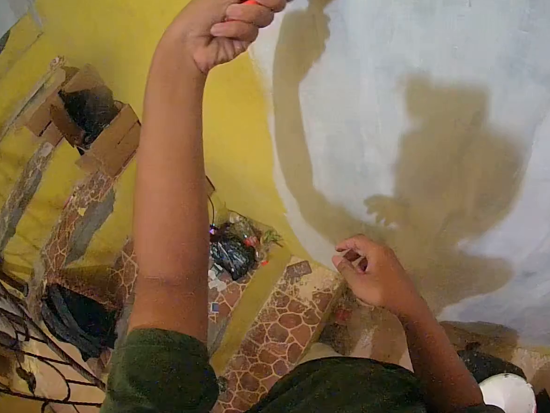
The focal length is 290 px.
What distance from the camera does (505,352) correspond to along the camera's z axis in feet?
3.400

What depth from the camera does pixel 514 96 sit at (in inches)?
10.04

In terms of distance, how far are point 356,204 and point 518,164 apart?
436mm

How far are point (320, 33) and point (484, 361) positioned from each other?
1.235 meters

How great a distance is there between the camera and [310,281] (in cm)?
142.4

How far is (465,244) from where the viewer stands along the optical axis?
604mm

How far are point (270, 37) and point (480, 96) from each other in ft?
1.140

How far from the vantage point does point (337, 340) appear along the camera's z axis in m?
1.347

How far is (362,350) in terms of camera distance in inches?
53.03

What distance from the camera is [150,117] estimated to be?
0.819ft

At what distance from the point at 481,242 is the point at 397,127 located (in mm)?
393

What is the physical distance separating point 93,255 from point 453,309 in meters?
1.599

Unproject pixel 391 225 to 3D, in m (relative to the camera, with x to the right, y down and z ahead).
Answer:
(0.308, 0.053, 0.720)

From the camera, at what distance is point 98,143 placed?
118.0 centimetres

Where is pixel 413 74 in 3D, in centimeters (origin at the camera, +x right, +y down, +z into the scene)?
(18.8, -18.9, 34.0)

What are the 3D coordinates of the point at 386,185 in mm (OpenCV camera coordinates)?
(245, -48, 598)

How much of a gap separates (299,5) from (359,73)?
0.143 metres

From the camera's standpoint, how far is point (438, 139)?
40.5 centimetres
